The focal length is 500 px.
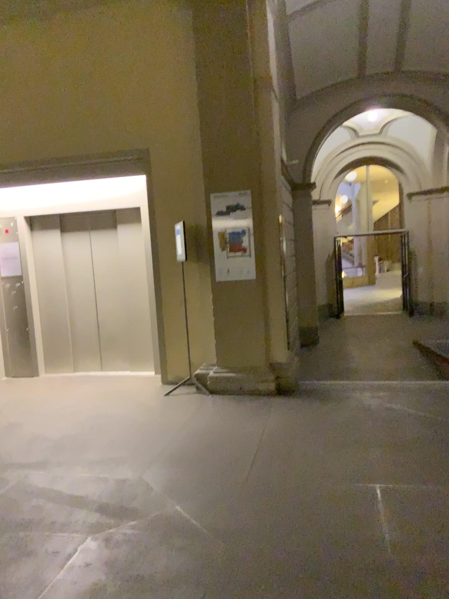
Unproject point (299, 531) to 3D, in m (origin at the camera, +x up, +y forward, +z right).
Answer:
(-1.20, 2.51, 0.38)

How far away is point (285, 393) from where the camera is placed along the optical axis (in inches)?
193

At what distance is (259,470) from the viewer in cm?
322

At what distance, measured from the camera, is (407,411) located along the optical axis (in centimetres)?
411

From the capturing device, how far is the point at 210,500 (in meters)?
2.87

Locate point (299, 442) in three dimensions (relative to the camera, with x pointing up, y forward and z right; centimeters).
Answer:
(-110, 365, 56)

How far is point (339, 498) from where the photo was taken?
280 centimetres

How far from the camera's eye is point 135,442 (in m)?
3.85

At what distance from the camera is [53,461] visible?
3.58 metres

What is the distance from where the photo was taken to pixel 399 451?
337 centimetres

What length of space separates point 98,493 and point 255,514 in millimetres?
1009

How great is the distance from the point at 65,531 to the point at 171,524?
564 millimetres

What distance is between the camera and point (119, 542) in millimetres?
2512

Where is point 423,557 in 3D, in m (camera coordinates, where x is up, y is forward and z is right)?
(-1.20, 2.26, 0.91)
